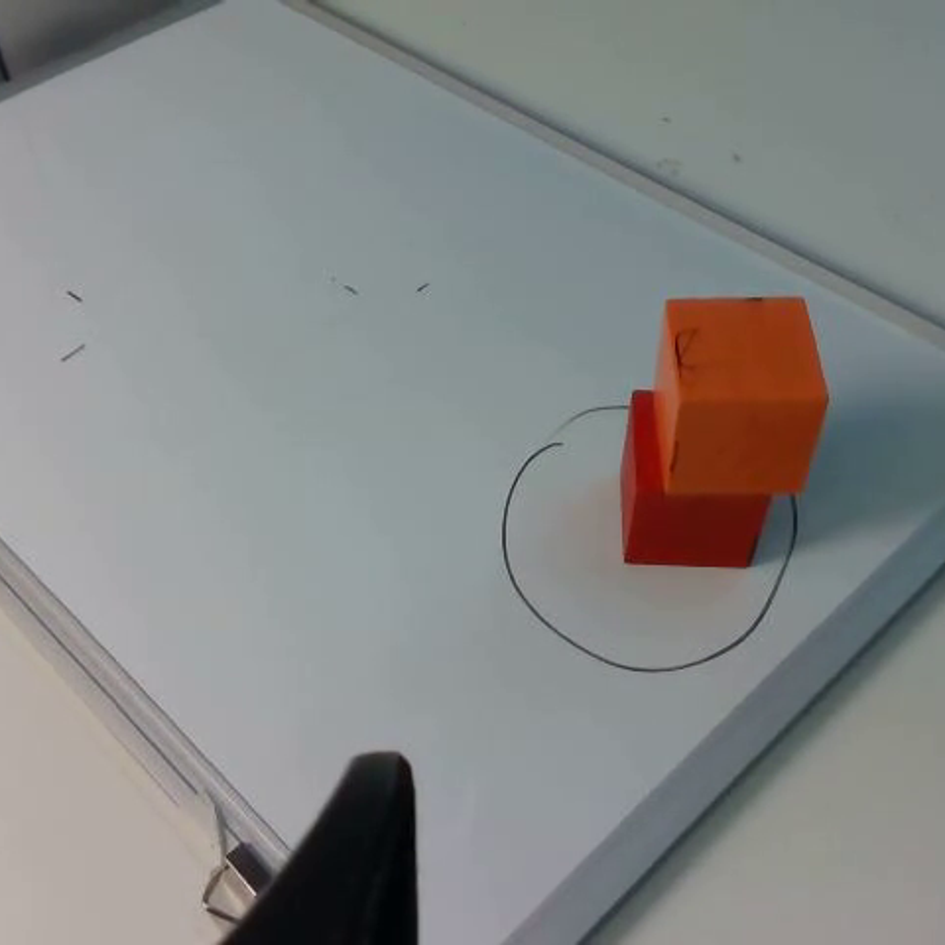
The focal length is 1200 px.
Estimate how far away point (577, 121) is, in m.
0.70
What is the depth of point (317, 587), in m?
0.48
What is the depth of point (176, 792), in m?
0.43
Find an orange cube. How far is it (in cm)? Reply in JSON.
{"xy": [741, 384], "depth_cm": 40.5}
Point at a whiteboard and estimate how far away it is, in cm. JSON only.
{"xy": [233, 314], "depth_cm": 59.1}
